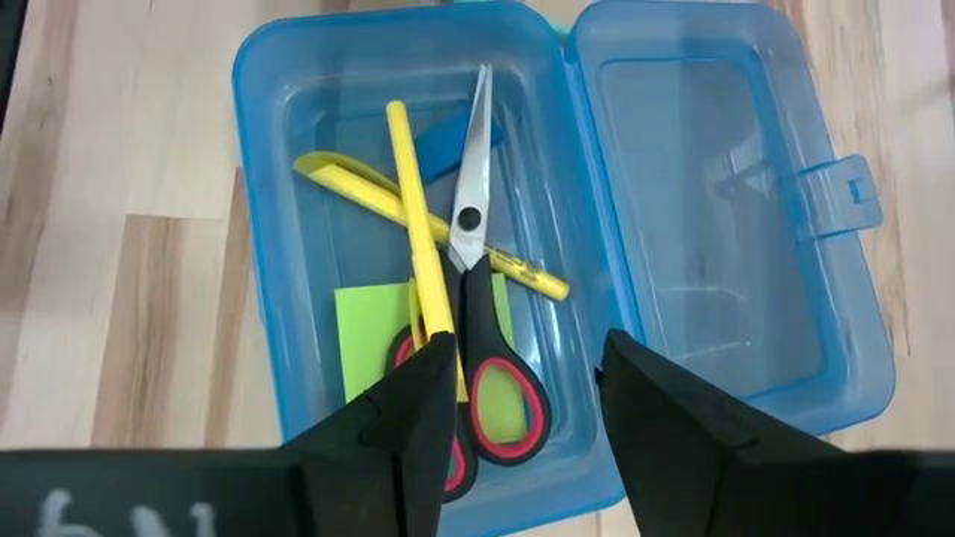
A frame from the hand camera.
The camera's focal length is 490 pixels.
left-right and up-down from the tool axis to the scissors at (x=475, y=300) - Left by 1.3 cm; down by 2.8 cm
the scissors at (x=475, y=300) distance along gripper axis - 9.2 cm
